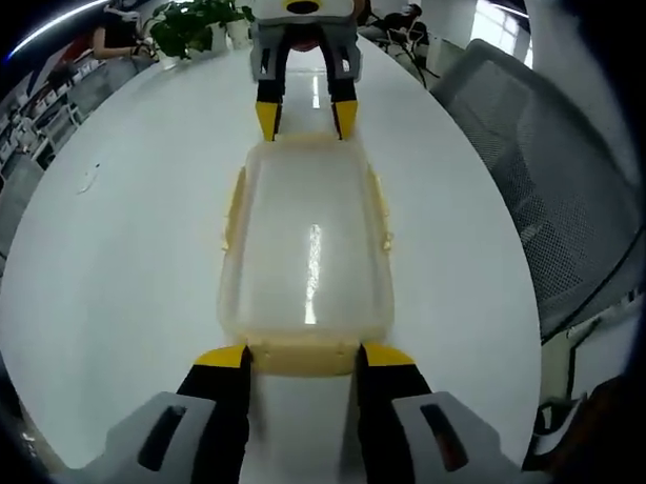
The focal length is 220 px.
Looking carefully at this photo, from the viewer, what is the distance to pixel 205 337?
0.403ft

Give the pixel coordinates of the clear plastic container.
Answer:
[305, 244]

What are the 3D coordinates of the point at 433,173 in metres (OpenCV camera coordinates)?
(0.114, -0.070, 0.200)

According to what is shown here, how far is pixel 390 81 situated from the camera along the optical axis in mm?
322

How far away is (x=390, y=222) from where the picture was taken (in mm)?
169

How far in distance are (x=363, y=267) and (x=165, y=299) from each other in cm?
14.8

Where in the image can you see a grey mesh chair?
[549,188]

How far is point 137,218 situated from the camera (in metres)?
0.17

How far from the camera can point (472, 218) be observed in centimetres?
17.5

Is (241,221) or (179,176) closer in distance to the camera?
(241,221)

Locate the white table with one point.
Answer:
(118,229)

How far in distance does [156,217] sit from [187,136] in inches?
5.24

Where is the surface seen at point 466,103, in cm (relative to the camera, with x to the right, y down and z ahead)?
(25.9, -24.5, 27.7)

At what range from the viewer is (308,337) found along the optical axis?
0.12 m

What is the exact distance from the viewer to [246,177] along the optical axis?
0.18 metres

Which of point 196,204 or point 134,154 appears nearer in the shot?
point 196,204

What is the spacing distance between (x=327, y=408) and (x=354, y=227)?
0.12 meters

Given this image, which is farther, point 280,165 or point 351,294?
point 280,165

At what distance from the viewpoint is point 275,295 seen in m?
0.14

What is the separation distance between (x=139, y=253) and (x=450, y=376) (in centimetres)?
26.8
